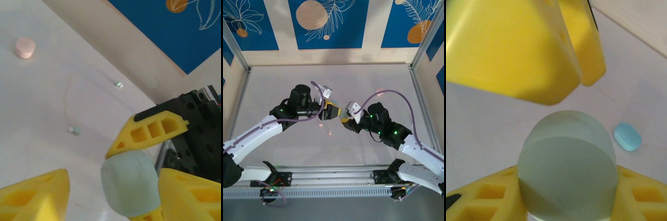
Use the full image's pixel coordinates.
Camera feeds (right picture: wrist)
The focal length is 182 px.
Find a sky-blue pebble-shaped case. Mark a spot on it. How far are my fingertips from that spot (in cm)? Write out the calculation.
Where the fingertips would meet: pixel (568, 175), depth ≈ 9.4 cm
Sky-blue pebble-shaped case: pixel (628, 136), depth ≈ 35.8 cm
Ahead = object depth - fingertip depth = 35.8 - 9.4 = 26.4 cm
Right of the fingertips ≈ 12.1 cm
Down from the fingertips ≈ 1.9 cm
Straight-line distance = √(ahead² + right² + down²) = √(26.4² + 12.1² + 1.9²) = 29.1 cm
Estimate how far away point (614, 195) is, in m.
0.063
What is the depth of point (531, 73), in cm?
5.1
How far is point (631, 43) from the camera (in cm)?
62.9
